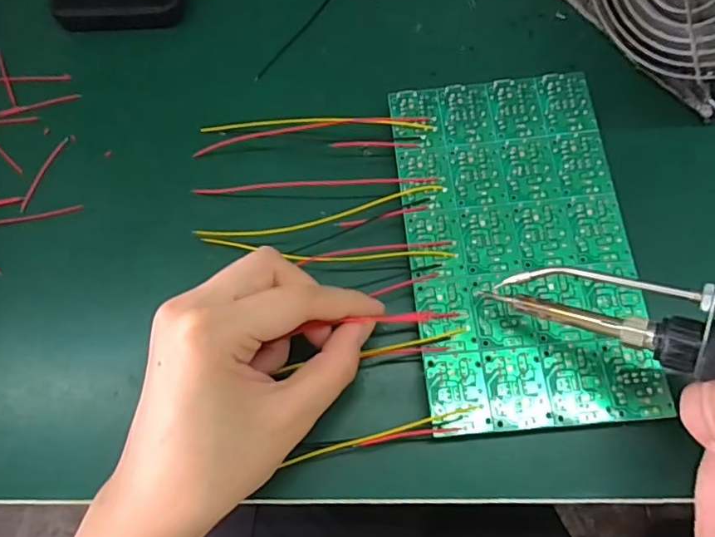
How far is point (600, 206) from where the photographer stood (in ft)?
0.882

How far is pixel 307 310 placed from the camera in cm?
21.4

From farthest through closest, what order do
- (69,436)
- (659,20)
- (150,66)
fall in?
(150,66), (659,20), (69,436)

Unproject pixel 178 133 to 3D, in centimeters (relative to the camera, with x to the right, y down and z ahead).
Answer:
(-10.0, -7.5, 30.4)

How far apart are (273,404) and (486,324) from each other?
0.103 metres

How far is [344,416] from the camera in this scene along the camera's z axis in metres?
0.257

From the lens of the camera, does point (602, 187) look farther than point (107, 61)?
No

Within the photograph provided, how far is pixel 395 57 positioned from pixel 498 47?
5.9 centimetres

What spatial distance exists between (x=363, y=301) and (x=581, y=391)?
0.335 ft

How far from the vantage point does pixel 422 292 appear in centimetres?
25.6

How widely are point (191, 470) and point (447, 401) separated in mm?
108

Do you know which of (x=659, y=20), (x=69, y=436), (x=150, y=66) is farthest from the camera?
(x=150, y=66)

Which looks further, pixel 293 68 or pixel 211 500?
pixel 293 68

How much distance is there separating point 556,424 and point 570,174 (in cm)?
12.1

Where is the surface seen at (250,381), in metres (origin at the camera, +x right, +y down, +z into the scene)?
(-0.039, 0.041, 0.201)

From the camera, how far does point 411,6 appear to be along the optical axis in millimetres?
329

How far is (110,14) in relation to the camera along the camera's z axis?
1.041 feet

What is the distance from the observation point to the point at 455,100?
0.952 ft

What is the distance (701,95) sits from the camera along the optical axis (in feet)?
0.958

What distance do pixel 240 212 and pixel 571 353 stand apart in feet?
0.580

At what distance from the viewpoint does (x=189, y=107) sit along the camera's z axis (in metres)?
0.308

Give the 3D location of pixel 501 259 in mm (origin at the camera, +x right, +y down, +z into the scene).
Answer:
(67, -4, 261)

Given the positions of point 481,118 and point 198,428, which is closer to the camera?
point 198,428
